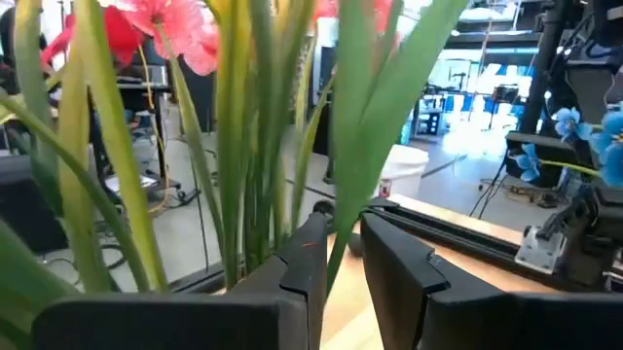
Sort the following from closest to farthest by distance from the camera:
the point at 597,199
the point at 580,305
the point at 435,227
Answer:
1. the point at 580,305
2. the point at 597,199
3. the point at 435,227

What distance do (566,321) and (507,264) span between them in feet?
1.908

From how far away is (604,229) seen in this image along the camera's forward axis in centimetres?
41.1

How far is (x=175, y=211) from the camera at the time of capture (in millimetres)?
2714

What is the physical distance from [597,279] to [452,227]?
0.229m

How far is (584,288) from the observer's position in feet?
1.475

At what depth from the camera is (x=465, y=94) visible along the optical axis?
3.671 meters

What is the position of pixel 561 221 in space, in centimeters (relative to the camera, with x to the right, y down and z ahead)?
(36.3, 6.3, 45.8)

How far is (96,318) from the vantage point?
3.5cm

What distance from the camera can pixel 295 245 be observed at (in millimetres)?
80

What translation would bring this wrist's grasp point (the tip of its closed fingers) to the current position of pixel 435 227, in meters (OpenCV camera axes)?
(0.237, 0.082, 0.528)

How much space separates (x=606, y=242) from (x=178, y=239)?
7.548 feet

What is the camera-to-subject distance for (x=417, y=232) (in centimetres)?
62.5

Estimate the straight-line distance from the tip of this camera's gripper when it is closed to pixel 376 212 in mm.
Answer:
593

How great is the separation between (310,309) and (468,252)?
0.581 meters

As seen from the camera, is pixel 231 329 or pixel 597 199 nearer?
pixel 231 329

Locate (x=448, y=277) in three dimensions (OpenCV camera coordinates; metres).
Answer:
(0.027, 0.020, 0.063)

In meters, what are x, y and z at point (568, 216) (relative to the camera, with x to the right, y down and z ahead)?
(0.361, 0.054, 0.441)

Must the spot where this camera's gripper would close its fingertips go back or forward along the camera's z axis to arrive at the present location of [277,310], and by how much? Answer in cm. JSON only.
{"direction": "back", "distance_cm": 7.4}

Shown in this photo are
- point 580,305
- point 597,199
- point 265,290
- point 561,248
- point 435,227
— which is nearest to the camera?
point 580,305

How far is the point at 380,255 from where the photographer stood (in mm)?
84

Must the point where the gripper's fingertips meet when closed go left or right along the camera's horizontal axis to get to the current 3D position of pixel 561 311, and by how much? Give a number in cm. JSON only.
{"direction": "right", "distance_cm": 1.7}

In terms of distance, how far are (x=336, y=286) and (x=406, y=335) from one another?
0.412m

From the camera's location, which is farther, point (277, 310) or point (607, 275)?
point (607, 275)

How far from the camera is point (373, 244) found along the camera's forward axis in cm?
9.0

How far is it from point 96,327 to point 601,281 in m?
0.609
